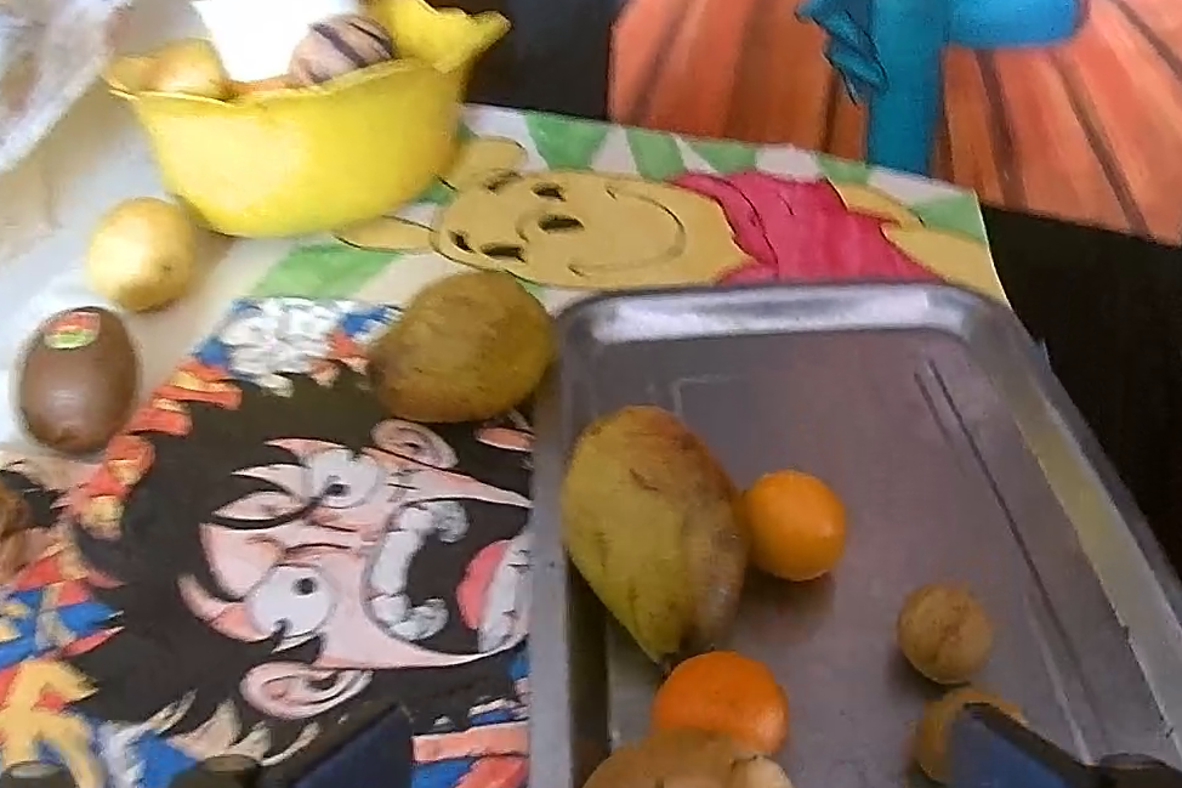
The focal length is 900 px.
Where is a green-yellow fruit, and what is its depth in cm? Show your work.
Position in the image: (654, 536)
Endpoints: (584, 431), (729, 624)
Size in pixels = √((729 - 584)² + (624 - 431)²) = 241 px
Actual size ≈ 6.7 cm
Distance = focal length · actual size / size in pixels = 900 · 6.7 / 241 = 25.0 cm
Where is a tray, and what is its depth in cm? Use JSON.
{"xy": [916, 400], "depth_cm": 35.2}
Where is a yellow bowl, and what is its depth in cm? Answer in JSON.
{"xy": [270, 164], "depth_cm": 37.7}
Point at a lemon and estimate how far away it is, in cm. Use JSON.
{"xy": [141, 256], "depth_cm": 35.4}
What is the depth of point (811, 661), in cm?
25.8
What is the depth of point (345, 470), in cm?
30.5
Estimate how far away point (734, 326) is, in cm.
38.4
